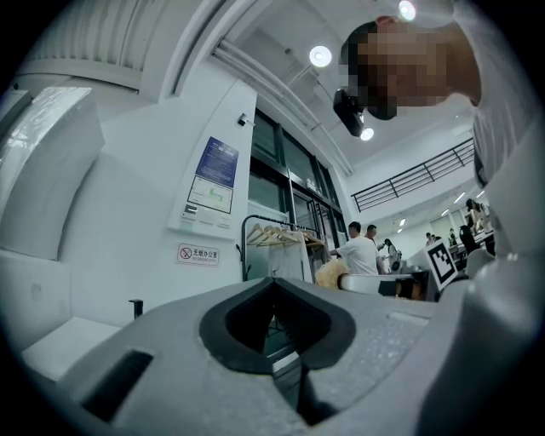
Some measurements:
- What's the distance to the surface at (x=203, y=244) from the camera position?
A: 1.14 m B: 0.73 m
- B
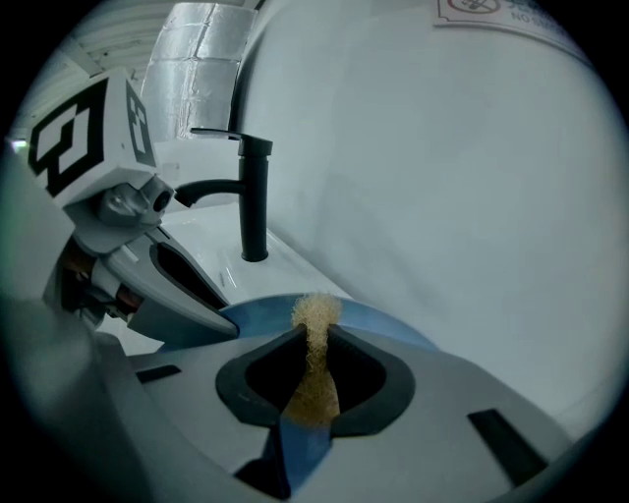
- What's the distance to the surface at (x=373, y=120) from the camera position?
A: 0.06 m B: 0.14 m
- B
